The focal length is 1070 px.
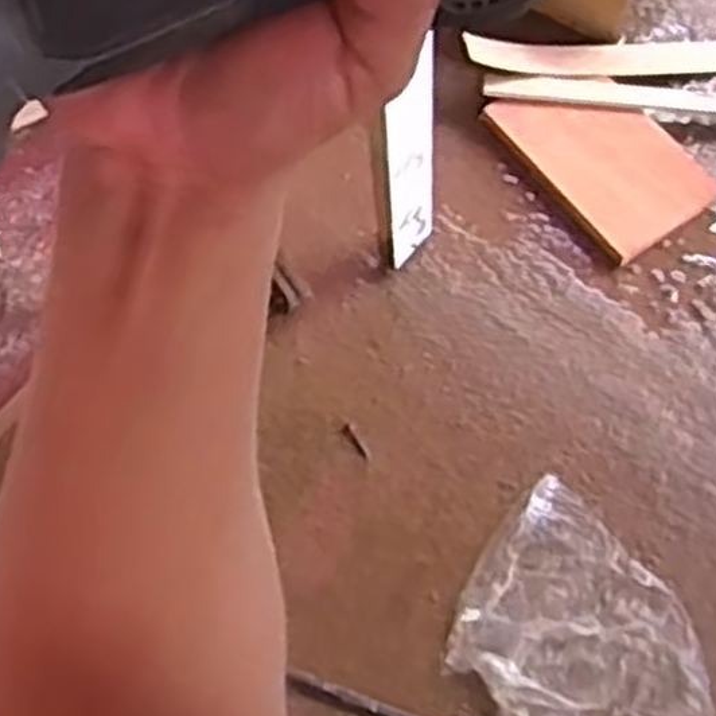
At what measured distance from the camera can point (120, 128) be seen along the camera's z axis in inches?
11.07

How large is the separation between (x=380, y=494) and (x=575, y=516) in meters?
0.154

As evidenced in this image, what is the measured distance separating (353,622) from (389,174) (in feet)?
1.112

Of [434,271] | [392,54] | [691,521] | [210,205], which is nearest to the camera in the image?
[392,54]

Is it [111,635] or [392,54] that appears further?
[111,635]

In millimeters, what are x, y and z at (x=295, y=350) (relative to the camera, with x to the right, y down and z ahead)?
(-53, -7, 921)

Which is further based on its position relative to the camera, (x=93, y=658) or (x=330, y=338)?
(x=330, y=338)

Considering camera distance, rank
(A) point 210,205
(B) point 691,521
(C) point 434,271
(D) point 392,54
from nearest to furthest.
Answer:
(D) point 392,54 → (A) point 210,205 → (B) point 691,521 → (C) point 434,271

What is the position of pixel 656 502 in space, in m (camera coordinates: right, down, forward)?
(0.236, 0.113, 0.853)

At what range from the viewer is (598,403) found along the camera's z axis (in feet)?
2.911

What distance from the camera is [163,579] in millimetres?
318

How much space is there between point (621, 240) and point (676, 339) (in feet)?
0.334

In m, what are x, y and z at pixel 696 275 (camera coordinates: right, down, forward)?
(0.302, -0.074, 0.940)

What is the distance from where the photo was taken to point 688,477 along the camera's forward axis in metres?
0.856

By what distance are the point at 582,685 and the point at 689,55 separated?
1.983ft

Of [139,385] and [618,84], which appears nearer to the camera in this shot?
[139,385]

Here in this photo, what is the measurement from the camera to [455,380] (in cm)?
90.5

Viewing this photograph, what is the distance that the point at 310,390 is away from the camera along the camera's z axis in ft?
2.984

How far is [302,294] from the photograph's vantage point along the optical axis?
0.932m

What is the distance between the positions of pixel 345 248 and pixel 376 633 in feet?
1.108

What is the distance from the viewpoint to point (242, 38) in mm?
267

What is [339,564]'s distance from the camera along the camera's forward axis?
849mm

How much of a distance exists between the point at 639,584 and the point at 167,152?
0.653 metres
